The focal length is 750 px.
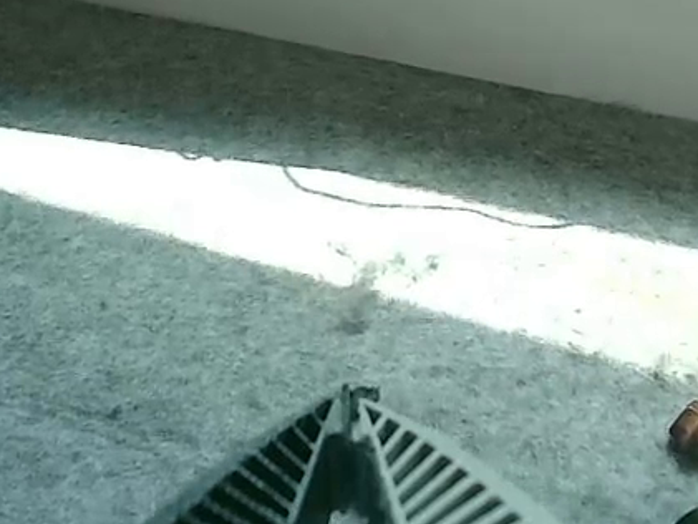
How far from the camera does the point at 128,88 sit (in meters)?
0.426

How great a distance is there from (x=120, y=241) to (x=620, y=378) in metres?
0.215

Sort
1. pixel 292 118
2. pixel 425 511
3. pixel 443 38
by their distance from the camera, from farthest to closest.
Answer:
pixel 443 38 → pixel 292 118 → pixel 425 511

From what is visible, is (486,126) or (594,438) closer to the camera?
(594,438)

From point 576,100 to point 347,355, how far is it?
0.828 feet

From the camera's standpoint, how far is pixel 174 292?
1.002 ft

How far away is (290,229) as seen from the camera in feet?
1.116

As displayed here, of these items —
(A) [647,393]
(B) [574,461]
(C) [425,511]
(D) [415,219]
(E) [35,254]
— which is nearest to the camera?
(C) [425,511]

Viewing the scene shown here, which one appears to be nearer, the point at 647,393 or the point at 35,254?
the point at 647,393

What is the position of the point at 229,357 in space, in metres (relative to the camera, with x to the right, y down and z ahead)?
(-0.044, 0.036, 0.281)

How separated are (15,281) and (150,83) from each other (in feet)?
0.545

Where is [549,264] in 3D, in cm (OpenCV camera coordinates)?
(9.0, 0.1, 33.1)

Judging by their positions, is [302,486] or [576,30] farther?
[576,30]

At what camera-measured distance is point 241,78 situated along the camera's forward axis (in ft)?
1.453

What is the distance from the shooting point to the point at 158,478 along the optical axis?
9.49 inches

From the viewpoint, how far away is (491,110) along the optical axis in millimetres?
433

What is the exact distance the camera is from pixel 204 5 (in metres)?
0.487

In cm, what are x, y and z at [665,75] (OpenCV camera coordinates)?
(18.4, -10.8, 42.9)

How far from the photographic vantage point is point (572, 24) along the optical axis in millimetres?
427

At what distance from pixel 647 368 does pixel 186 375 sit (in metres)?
0.176

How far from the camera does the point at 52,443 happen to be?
250 mm

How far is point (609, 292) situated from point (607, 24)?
18.3 centimetres

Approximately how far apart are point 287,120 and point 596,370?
217mm
